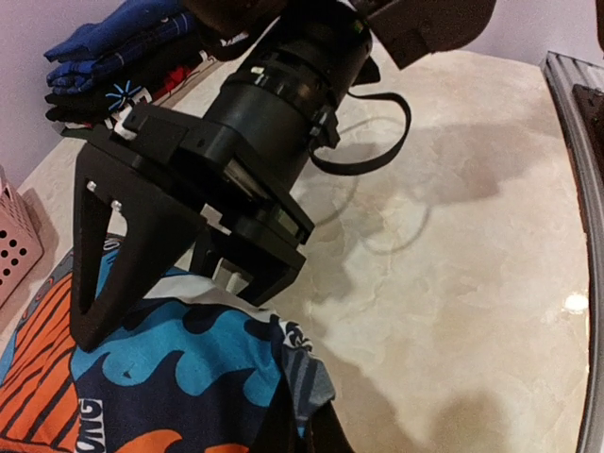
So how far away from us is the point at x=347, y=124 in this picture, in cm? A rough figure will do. Approx. 29 centimetres.
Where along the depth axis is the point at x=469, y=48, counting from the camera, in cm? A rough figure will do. Approx. 38 centimetres.
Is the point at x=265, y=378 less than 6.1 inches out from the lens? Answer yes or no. Yes.
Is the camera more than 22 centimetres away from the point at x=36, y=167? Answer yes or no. Yes.
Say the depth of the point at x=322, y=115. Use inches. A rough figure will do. Approx. 6 inches.
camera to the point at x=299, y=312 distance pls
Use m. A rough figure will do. Approx. 0.18 metres.
